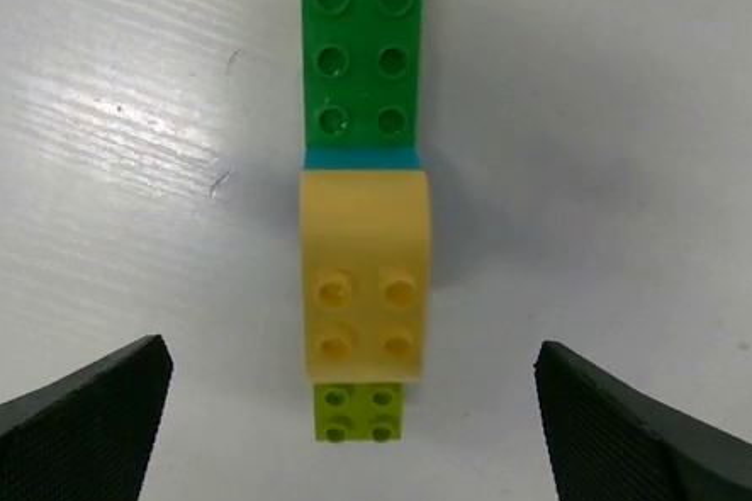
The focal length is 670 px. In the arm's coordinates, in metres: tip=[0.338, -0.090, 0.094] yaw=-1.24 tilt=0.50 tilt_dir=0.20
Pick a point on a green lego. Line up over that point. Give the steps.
Green lego: at (362, 4)
Going straight down, the gripper lands at: (348, 311)
Error right in the picture: about 0.004 m
Error up in the picture: about 0.071 m
Picture right, in the arm's axes = (cos(yaw), sin(yaw)) = (cos(-1.24), sin(-1.24)) = (0.325, -0.946)
Picture up, in the arm's axes = (-sin(yaw), cos(yaw)) = (0.946, 0.325)
Move = error right * picture right + error up * picture up = 0.004 * (0.325, -0.946) + 0.071 * (0.946, 0.325) = (0.068, 0.019) m
Goal = tip + move = (0.338, -0.090) + (0.068, 0.019) = (0.406, -0.071) m
Distance to move = sqrt(0.068^2 + 0.019^2) = 0.071 m
Lined up before moving (within 0.02 m)? 0.071 >= 0.02, so no
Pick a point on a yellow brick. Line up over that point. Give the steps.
Yellow brick: at (365, 219)
Going straight down, the gripper lands at: (348, 311)
Error right in the picture: about 0.005 m
Error up in the picture: about 0.023 m
Picture right, in the arm's axes = (cos(yaw), sin(yaw)) = (cos(-1.24), sin(-1.24)) = (0.325, -0.946)
Picture up, in the arm's axes = (-sin(yaw), cos(yaw)) = (0.946, 0.325)
Move = error right * picture right + error up * picture up = 0.005 * (0.325, -0.946) + 0.023 * (0.946, 0.325) = (0.023, 0.003) m
Goal = tip + move = (0.338, -0.090) + (0.023, 0.003) = (0.361, -0.087) m
Distance to move = sqrt(0.023^2 + 0.003^2) = 0.023 m
Lined up before moving (within 0.02 m)? 0.023 >= 0.02, so no
